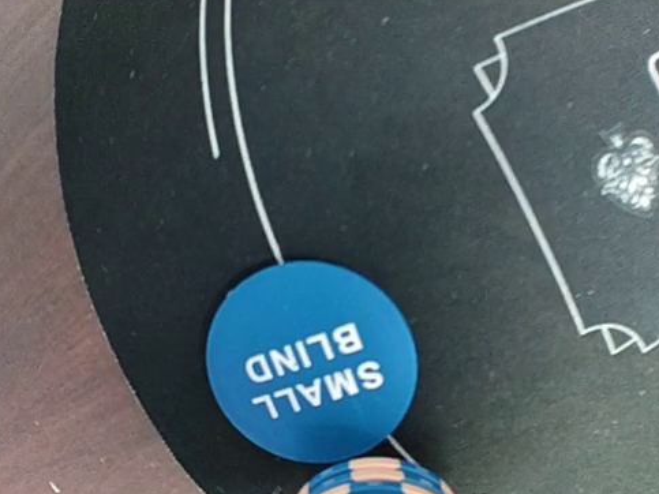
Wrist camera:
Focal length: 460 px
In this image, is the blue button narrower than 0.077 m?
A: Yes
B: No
A: Yes
